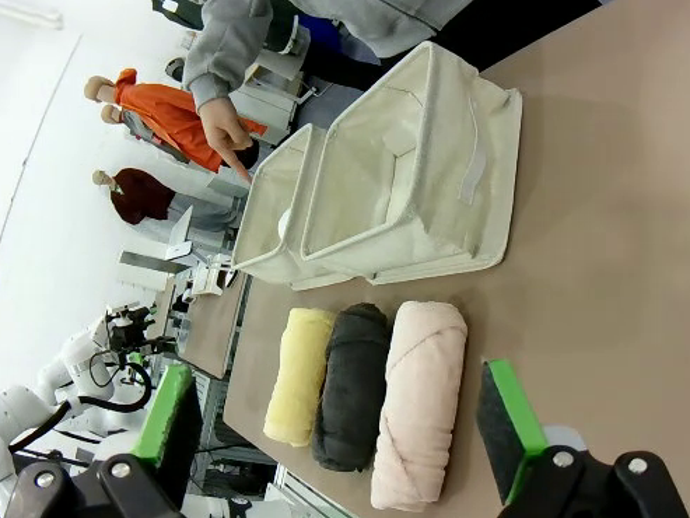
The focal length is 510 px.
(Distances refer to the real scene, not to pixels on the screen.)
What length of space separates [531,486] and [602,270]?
357mm

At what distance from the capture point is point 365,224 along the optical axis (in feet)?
2.457

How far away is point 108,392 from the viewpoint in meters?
1.113

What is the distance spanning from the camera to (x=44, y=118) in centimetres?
425.5

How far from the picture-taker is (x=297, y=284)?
97.1 cm

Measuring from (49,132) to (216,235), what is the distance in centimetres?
199.6

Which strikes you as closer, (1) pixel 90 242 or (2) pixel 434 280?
(2) pixel 434 280

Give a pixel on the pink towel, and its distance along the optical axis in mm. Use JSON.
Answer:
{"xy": [416, 403], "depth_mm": 475}

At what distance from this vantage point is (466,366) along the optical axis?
0.513 meters

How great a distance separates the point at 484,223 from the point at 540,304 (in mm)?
115

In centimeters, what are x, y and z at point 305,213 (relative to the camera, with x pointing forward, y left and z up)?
(73.2, 5.7, 6.6)

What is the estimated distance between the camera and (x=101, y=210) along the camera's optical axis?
4498mm

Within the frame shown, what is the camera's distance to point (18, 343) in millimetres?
3826

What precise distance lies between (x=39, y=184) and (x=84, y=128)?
742mm

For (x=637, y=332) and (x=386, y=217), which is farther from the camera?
(x=386, y=217)

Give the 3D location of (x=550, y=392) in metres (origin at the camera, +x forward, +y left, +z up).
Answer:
(0.408, -0.178, -0.117)

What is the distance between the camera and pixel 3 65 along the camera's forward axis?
158.47 inches

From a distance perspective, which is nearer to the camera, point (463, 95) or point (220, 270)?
point (463, 95)
